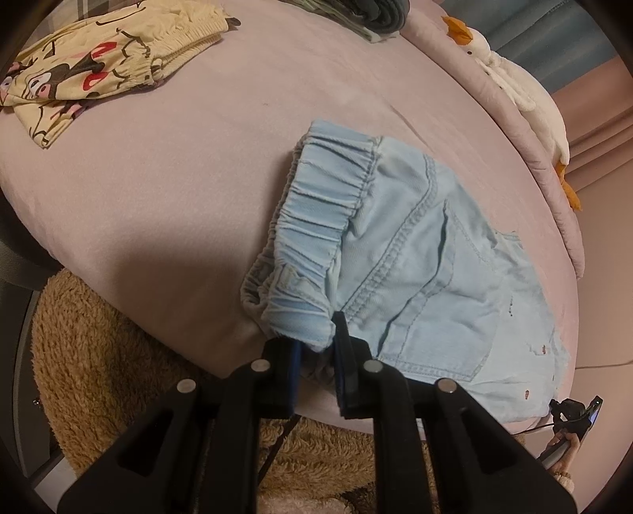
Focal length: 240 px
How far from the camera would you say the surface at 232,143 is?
Roughly 12.3 centimeters.
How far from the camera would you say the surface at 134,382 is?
Roughly 8.4 centimeters.
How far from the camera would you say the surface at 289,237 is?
Roughly 10.7 centimeters.
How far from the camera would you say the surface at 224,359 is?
Roughly 10.1 centimeters.
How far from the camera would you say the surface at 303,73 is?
Roughly 16.5 centimeters.
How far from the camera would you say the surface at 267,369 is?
Roughly 7.5 centimeters.
